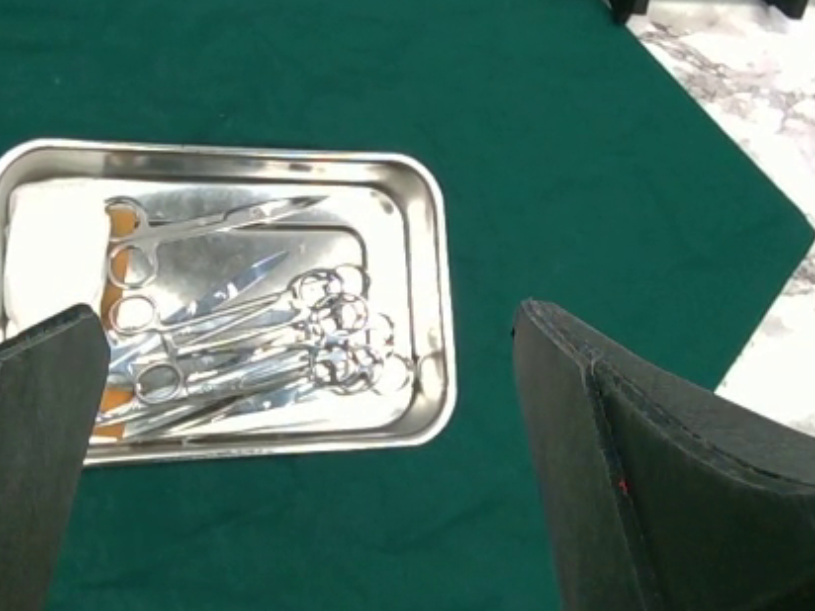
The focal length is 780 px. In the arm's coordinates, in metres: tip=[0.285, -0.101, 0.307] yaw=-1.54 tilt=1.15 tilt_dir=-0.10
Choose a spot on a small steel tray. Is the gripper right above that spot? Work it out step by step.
Small steel tray: at (380, 218)
Going straight down, the gripper lands at: (183, 389)
Error right in the picture ≈ 0.113 m
Error up in the picture ≈ 0.104 m
Picture right, in the arm's axes = (cos(yaw), sin(yaw)) = (cos(-1.54), sin(-1.54)) = (0.031, -1.000)
Picture up, in the arm's axes = (-sin(yaw), cos(yaw)) = (1.000, 0.031)
Move = error right × picture right + error up × picture up = 0.113 × (0.031, -1.000) + 0.104 × (1.000, 0.031) = (0.108, -0.110) m
Target = tip + move = (0.285, -0.101) + (0.108, -0.110) = (0.393, -0.211) m
Length of the move = √(0.108² + (-0.110)²) = 0.154 m
Lined up (within 0.02 m)? 0.154 ≥ 0.02, so no
